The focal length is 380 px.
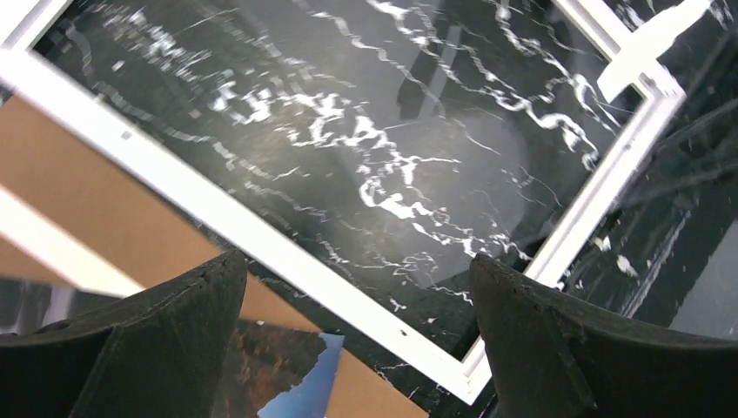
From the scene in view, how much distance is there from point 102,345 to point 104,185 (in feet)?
0.817

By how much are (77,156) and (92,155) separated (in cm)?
1.0

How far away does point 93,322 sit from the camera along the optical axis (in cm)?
7.6

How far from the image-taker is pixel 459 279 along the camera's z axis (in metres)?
0.334

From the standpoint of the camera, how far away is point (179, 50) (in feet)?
0.904

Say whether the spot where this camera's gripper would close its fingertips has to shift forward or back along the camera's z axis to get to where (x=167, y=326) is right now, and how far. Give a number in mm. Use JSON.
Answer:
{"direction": "back", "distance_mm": 60}

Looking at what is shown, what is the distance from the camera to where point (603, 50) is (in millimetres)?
343

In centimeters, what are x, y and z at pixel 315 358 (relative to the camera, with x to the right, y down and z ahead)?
(-3.8, 11.9, 30.6)

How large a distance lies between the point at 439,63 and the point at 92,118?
26.3cm

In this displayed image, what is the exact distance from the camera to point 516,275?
113mm

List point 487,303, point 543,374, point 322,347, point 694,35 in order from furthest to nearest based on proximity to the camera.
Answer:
1. point 694,35
2. point 322,347
3. point 487,303
4. point 543,374

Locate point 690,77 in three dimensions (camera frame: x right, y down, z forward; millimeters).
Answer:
(328, -135, 370)

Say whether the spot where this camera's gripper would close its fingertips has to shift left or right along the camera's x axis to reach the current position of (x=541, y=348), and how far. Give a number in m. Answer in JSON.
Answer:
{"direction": "right", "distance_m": 0.046}

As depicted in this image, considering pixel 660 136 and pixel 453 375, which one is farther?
pixel 660 136

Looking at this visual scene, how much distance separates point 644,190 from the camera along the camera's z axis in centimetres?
37.1

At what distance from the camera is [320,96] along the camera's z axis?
29.9 cm

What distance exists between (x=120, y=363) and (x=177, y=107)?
0.249 metres

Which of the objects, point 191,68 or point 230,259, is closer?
point 230,259

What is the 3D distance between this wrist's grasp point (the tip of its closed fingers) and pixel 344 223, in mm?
161

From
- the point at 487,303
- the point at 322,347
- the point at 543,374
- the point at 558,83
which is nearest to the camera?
the point at 543,374

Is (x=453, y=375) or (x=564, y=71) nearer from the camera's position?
(x=453, y=375)

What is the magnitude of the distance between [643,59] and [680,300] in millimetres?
248

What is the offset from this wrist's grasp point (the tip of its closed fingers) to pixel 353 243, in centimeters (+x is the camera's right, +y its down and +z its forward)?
(-0.4, 0.8, 16.3)

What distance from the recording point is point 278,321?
0.988 feet

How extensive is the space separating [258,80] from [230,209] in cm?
10.2

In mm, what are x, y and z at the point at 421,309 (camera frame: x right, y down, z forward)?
(52, 85, 328)

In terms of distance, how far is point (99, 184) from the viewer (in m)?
0.268
